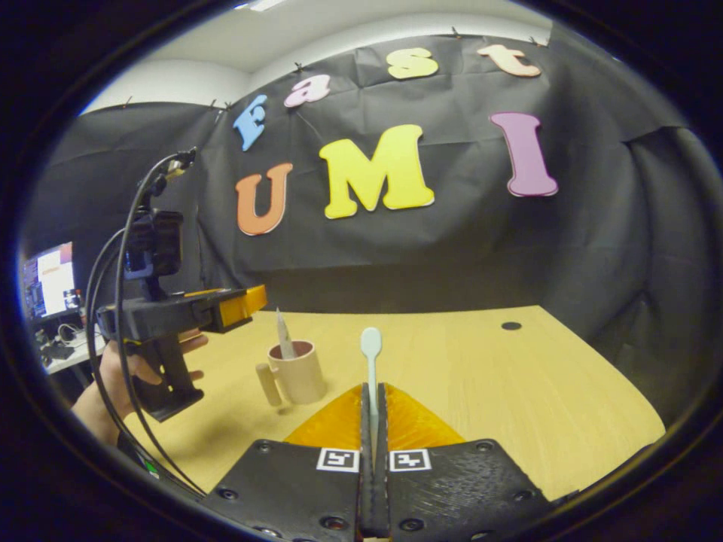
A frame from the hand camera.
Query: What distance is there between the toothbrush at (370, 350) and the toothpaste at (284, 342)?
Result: 22cm
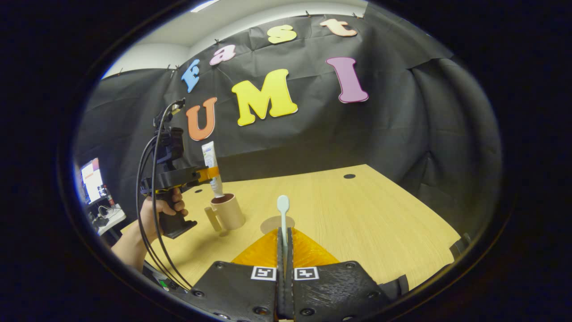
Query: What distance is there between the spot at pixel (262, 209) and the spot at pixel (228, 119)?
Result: 63cm
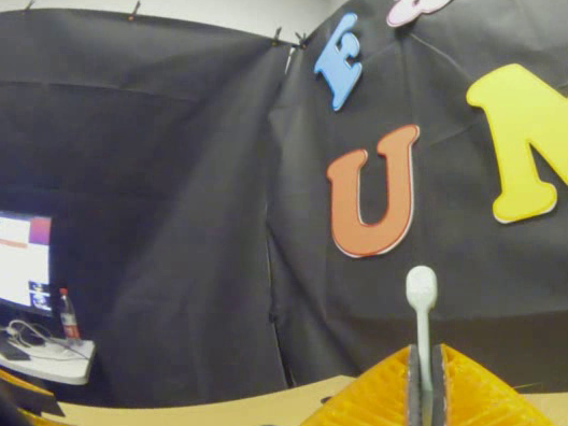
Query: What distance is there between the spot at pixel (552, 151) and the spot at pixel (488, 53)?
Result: 29cm
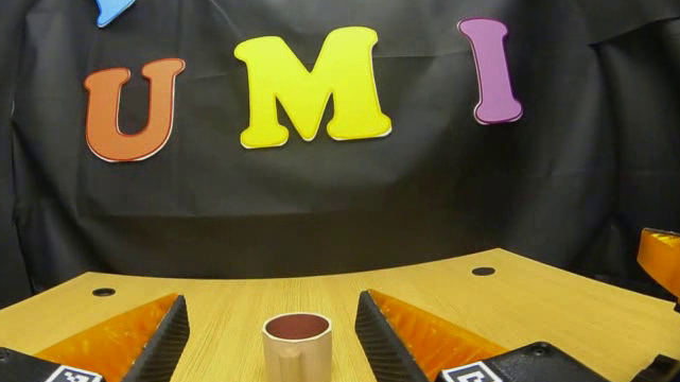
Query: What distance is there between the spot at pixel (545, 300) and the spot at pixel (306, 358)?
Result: 46cm
